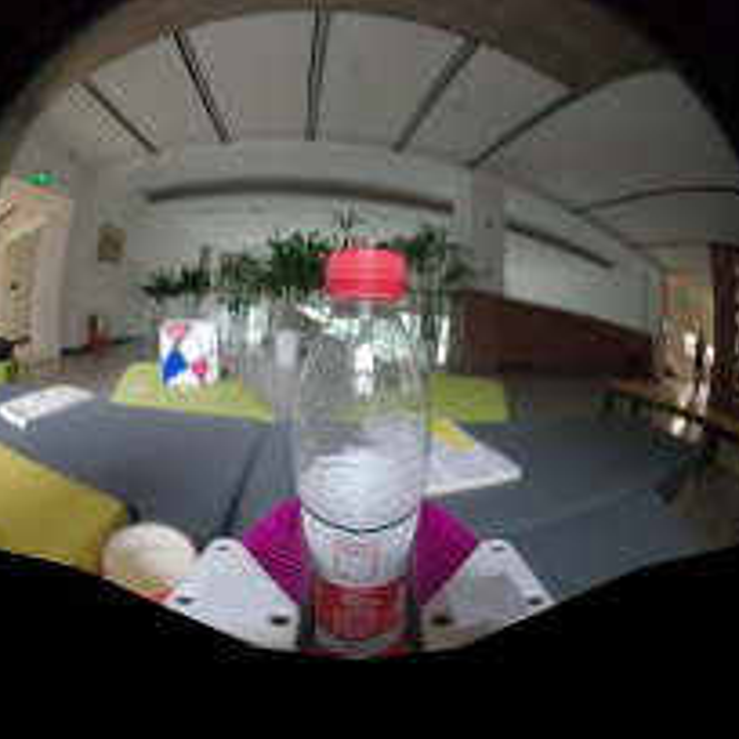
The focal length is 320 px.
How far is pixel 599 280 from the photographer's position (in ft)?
23.661

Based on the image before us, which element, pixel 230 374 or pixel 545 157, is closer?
pixel 230 374

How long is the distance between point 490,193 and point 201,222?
6800 millimetres

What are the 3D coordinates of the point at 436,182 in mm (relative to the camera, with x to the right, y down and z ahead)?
(1140, -3109, 4544)

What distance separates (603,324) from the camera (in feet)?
17.104

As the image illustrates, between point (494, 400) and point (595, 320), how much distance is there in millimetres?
5889

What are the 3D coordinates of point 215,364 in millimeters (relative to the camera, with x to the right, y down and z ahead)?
(-515, -19, 975)

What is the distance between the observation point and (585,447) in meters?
0.665

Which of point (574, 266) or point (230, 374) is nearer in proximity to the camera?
point (230, 374)

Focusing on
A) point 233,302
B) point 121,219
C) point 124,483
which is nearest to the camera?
point 124,483

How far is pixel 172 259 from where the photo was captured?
6.740m

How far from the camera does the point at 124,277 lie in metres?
4.612

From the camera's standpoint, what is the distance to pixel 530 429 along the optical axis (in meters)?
0.809

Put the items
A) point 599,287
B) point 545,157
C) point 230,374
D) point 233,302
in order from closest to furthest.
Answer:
point 230,374 < point 545,157 < point 233,302 < point 599,287

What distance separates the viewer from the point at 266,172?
14.266 feet

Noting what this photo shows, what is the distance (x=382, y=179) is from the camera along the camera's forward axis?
181.85 inches

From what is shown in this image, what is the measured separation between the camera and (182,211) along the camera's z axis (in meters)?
5.637

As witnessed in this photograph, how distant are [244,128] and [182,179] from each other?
215.0 centimetres

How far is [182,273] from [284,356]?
353.5cm

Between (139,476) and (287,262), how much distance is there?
139.92 inches

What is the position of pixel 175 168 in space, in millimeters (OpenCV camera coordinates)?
(-3151, -3337, 3635)

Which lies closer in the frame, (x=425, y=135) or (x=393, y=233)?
(x=425, y=135)

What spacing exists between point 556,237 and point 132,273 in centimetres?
934.5
